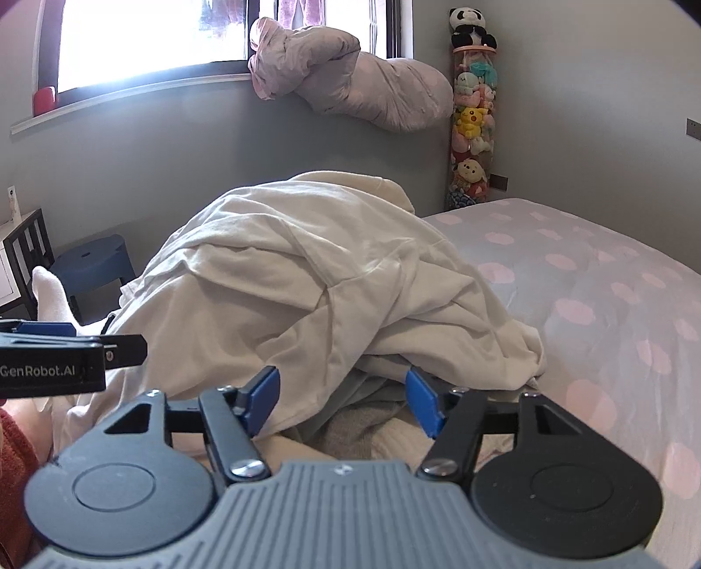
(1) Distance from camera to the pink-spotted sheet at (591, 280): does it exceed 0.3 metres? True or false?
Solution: True.
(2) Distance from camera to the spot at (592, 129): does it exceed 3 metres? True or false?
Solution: False.
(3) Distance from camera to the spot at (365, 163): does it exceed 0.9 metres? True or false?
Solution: True.
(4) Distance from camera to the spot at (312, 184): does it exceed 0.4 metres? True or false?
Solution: False.
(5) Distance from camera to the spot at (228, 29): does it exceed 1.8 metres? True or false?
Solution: False.
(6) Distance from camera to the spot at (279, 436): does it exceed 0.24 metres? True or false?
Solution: False.
